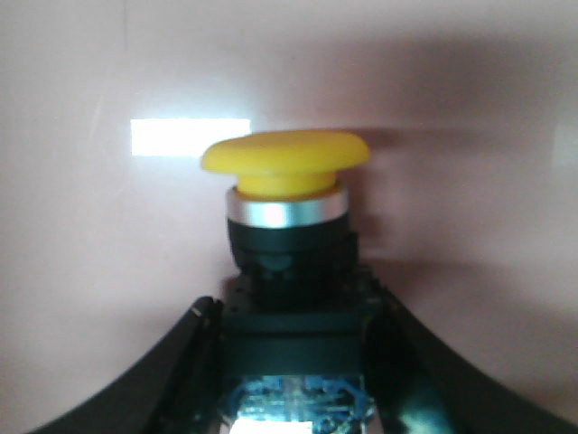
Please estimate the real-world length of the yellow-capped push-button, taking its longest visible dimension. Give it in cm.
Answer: approximately 3 centimetres
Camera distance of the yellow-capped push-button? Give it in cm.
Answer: approximately 9 centimetres
